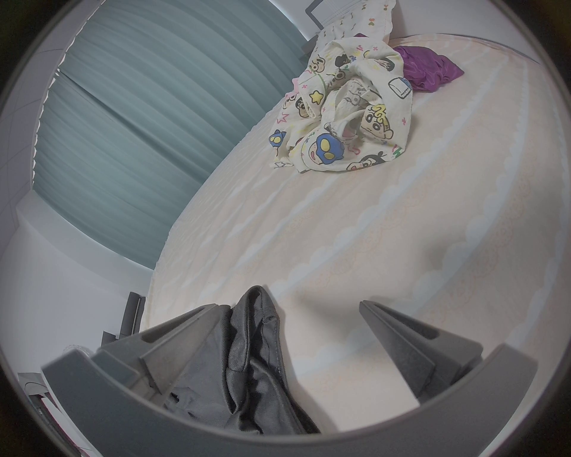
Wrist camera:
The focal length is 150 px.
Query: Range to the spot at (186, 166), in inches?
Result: 48.5 in.
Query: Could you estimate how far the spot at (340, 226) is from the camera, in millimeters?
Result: 145 mm.
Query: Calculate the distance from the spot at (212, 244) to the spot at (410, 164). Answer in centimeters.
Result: 37.5 cm.
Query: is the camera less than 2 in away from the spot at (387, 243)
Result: Nope.
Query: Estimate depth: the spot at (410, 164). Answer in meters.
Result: 0.121 m.
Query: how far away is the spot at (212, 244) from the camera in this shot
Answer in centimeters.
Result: 33.4 cm.
